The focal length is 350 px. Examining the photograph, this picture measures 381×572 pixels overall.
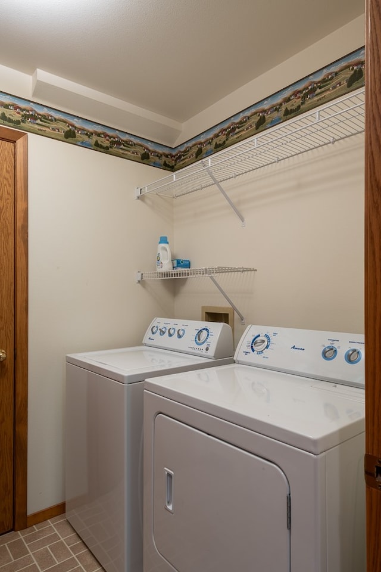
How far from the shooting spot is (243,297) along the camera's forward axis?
217cm

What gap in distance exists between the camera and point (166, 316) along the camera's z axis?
270 centimetres

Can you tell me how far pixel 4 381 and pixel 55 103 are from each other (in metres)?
1.67

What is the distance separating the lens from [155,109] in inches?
97.1

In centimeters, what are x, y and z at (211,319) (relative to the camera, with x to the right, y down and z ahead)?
(14, 23, 242)

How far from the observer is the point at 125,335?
244 centimetres

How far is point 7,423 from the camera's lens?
1955mm

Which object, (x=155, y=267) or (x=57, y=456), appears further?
(x=155, y=267)

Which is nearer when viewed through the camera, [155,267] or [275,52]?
[275,52]

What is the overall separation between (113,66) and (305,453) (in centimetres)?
213

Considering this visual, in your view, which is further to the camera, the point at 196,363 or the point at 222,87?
the point at 222,87

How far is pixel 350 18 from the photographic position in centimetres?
163

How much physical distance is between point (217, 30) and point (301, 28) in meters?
0.41

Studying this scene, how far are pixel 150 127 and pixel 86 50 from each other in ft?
2.39

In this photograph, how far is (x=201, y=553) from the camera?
1.13 meters

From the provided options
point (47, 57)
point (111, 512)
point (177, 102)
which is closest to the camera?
point (111, 512)

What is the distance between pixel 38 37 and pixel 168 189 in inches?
46.3

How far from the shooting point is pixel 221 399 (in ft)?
3.77

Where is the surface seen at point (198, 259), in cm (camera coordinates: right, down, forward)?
(6, -19, 252)

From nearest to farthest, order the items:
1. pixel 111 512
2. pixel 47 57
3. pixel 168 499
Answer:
1. pixel 168 499
2. pixel 111 512
3. pixel 47 57

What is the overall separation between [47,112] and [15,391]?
165 cm

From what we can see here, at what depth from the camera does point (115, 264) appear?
2.41 m

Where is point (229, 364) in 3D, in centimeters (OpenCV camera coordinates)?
(21, 42, 187)
